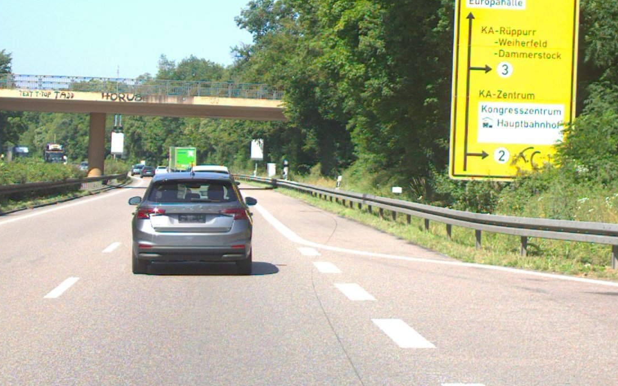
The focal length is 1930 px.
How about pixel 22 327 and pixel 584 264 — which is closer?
pixel 22 327

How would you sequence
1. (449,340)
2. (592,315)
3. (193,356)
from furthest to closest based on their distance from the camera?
(592,315) → (449,340) → (193,356)

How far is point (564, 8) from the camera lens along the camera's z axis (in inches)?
1866

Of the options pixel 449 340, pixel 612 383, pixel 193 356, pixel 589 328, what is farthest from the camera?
pixel 589 328

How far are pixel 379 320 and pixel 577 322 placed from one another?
1976 millimetres

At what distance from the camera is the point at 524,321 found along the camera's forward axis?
19.4m

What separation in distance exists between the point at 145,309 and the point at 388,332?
333cm

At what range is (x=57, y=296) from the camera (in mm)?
22177

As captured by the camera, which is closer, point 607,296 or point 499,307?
point 499,307

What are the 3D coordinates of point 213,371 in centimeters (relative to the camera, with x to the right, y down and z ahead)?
(-71, 132, 1443)

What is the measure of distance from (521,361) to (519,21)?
107 feet

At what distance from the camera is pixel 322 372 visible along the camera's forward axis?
14.4 metres

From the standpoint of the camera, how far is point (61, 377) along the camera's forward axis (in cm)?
1384

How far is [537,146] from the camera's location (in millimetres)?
47493

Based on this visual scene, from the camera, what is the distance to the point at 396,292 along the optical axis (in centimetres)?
2339

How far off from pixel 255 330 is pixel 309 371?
363 centimetres

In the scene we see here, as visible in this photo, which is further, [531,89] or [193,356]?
[531,89]

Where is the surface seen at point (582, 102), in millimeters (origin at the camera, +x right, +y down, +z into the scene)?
(6673, -2198, 47396)

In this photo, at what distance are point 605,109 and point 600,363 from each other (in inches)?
1363

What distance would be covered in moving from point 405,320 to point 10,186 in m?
43.7

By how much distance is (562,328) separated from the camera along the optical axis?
1860cm

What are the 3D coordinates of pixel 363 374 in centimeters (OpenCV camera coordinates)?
(40, 133, 1432)

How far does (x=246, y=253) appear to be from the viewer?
25.7 meters
